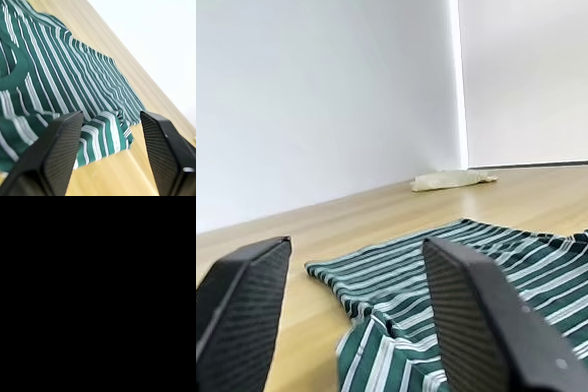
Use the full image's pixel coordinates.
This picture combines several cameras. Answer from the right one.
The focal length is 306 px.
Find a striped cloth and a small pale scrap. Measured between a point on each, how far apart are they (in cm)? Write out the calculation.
Striped cloth: pixel (578, 299), depth ≈ 24.6 cm
Small pale scrap: pixel (452, 180), depth ≈ 81.1 cm
Gap across the image ≈ 17.2 cm
Depth gap = 81.1 - 24.6 = 56.5 cm
Distance = √(gap across the image² + depth gap²) = √(17.2² + 56.5²) = 59.1 cm
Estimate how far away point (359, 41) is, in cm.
79.3
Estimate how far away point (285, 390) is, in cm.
19.9
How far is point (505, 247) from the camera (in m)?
0.364
